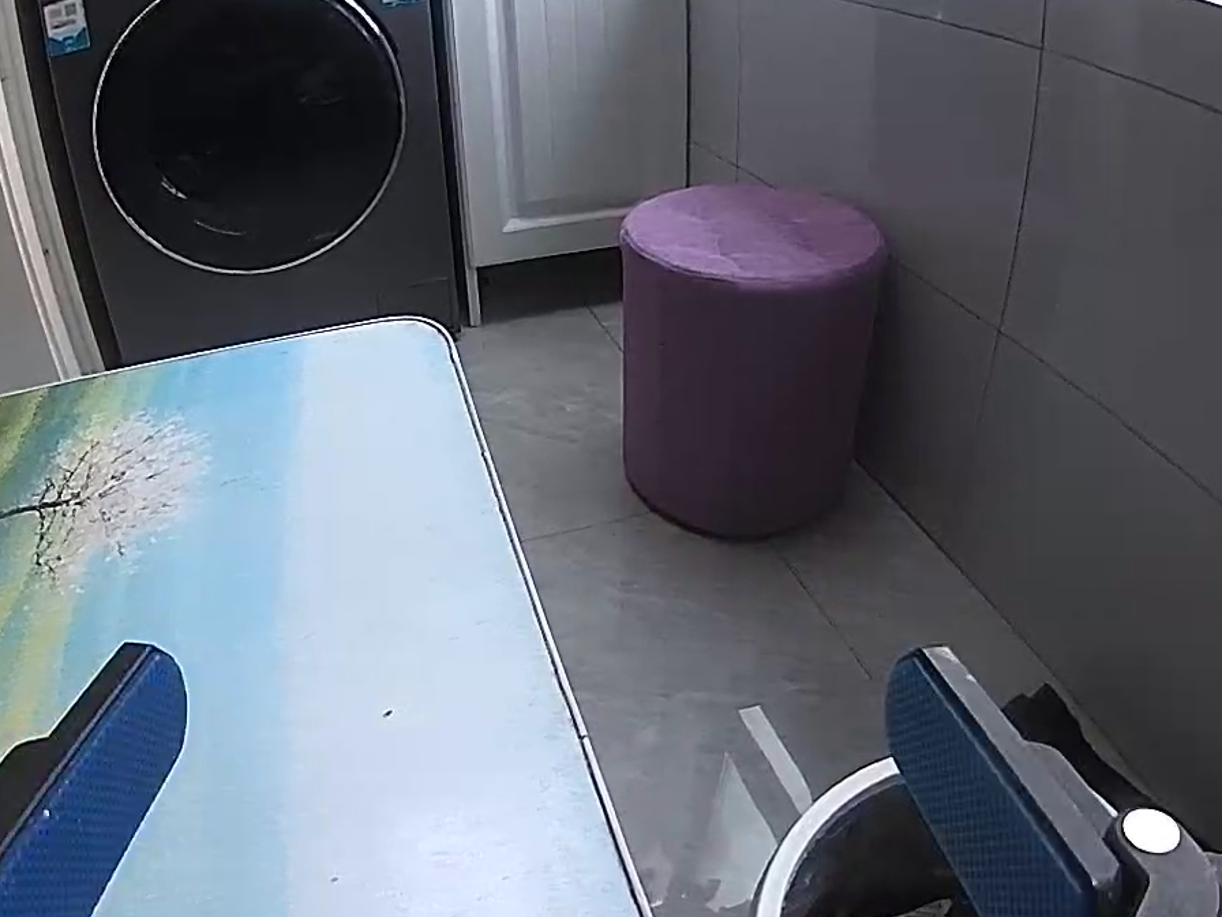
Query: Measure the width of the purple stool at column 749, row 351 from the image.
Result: About 29 centimeters
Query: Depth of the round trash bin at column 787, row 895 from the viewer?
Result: About 38 centimeters
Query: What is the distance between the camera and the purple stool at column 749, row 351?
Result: About 85 centimeters
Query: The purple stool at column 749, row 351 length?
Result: About 44 centimeters
